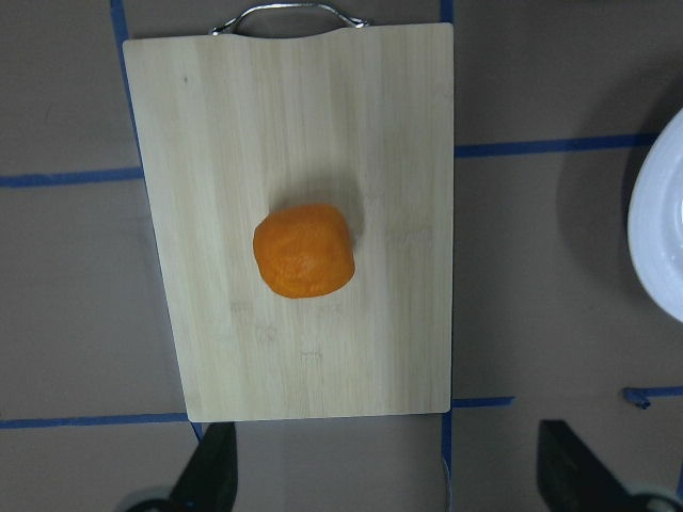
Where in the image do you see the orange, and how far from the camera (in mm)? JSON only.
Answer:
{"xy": [305, 251], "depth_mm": 342}

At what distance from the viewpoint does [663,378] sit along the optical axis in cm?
46.1

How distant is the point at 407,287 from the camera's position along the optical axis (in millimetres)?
423

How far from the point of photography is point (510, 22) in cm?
36.4

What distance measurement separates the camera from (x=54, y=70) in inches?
14.72

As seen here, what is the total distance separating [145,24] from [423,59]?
0.206m

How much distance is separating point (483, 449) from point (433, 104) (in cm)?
33.2

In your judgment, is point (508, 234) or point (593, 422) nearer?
point (508, 234)

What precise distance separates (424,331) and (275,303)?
5.20 inches

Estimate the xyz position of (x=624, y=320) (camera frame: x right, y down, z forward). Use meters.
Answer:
(0.250, 0.056, 0.441)

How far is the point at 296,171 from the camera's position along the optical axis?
391 millimetres

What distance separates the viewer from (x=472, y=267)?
42.5 cm

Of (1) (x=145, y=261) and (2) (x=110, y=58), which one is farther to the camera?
(1) (x=145, y=261)

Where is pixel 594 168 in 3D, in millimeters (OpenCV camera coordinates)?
(201, -72, 398)

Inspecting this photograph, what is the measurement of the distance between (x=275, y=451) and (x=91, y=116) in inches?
13.50

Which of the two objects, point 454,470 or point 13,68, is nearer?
point 13,68

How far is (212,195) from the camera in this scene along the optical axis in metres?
0.397

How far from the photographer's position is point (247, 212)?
40.1 centimetres
